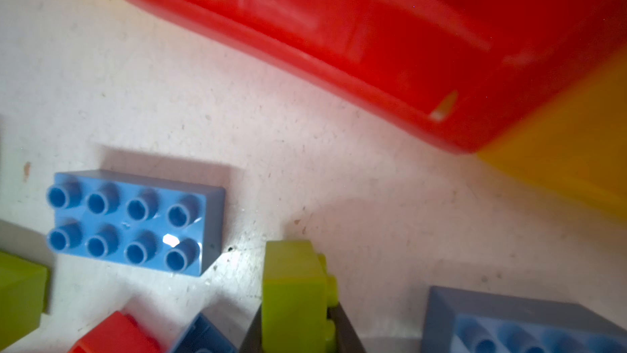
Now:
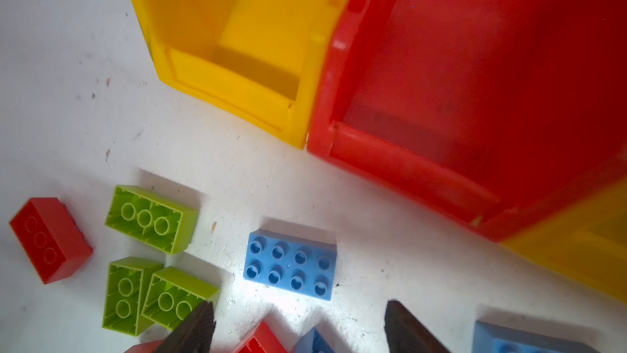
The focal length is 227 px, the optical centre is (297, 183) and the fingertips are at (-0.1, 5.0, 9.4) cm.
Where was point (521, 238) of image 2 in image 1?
[518, 135]
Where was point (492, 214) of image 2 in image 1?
[476, 81]
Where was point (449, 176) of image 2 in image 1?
out of view
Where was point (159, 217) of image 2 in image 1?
out of view
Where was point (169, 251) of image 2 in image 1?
out of view
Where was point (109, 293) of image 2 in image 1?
out of view
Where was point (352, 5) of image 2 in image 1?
out of view
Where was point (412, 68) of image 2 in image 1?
out of view
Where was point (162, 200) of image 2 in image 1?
out of view
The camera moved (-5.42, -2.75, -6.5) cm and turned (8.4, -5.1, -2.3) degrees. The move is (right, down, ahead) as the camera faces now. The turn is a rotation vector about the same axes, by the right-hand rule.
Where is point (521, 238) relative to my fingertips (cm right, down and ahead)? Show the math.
Same point in image 1: (518, 135)
Lens distortion: small, but non-square pixels can throw off triangulation
Depth by eye ≈ 11.6 cm
Right of the camera ≈ 11.5 cm
Down from the camera ≈ 2.6 cm
Offset = (right, down, depth) - fingertips = (11.5, 2.6, 11.6) - (-0.1, 5.0, 9.4) = (11.6, -2.4, 2.2) cm
Between the fingers? no
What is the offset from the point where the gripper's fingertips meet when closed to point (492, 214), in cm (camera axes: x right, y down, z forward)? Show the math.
Same point in image 1: (476, 81)
Lens distortion: small
Corrected for the turn = (476, 81) rotated by (-8.4, 5.1, 2.3) degrees = (504, 120)
Shift in y = 120 - 214 = -94 px
Pixels from centre = 120 - 183 = -63 px
Depth = (focal length * move down - pixels from centre * move ahead) / shift = (227 * (-2.75) - (-63) * (-6.5)) / (-94) = (-624.25 - 409.5) / (-94) = -1033.75 / (-94) = 11.0 cm
Right of the camera = (x - centre x) * depth / focal length = (492 - 297) * 11.0 / 227 = 9.4 cm
Down from the camera = (y - centre y) * depth / focal length = (214 - 183) * 11.0 / 227 = 1.5 cm
Offset = (right, down, depth) - fingertips = (9.4, 1.5, 11.0) - (-0.1, 5.0, 9.4) = (9.5, -3.5, 1.6) cm
Between the fingers? no
